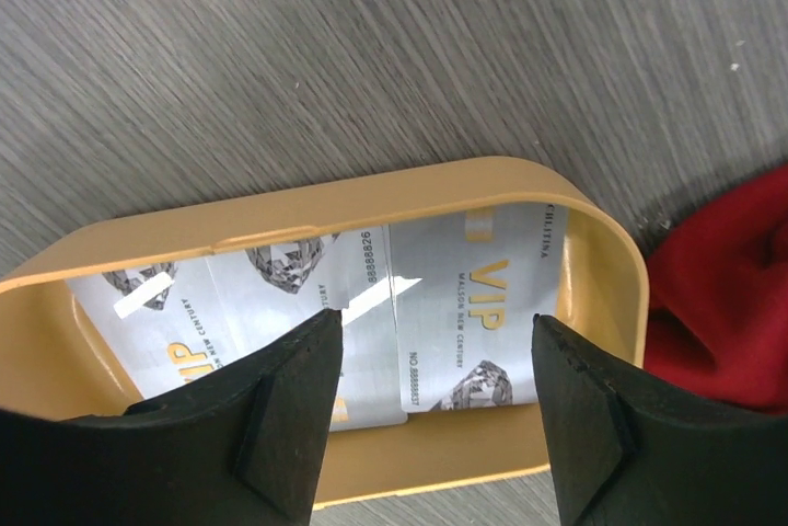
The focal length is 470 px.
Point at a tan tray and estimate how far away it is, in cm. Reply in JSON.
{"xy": [51, 373], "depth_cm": 15.2}
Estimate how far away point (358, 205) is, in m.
0.120
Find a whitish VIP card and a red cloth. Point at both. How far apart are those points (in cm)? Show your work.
Whitish VIP card: pixel (483, 254), depth ≈ 14.8 cm
Red cloth: pixel (779, 267), depth ≈ 14.2 cm
Gap across the image ≈ 9.0 cm
Depth gap = 14.8 − 14.2 = 0.6 cm
Straight-line distance = √(gap across the image² + depth gap²) = √(9.0² + 0.6²) = 9.0 cm
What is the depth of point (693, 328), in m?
0.144
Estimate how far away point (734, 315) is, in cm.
13.9
